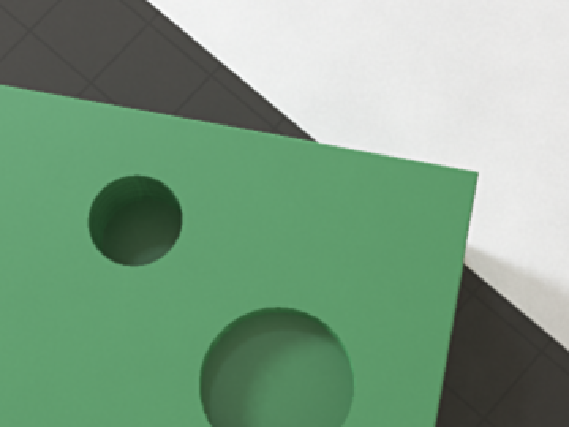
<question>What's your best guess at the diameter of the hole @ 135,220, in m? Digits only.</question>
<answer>0.022</answer>
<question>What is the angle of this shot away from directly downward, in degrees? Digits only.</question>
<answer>16</answer>
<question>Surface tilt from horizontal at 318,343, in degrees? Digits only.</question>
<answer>0</answer>
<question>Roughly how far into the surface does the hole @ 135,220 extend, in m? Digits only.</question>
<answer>0.019</answer>
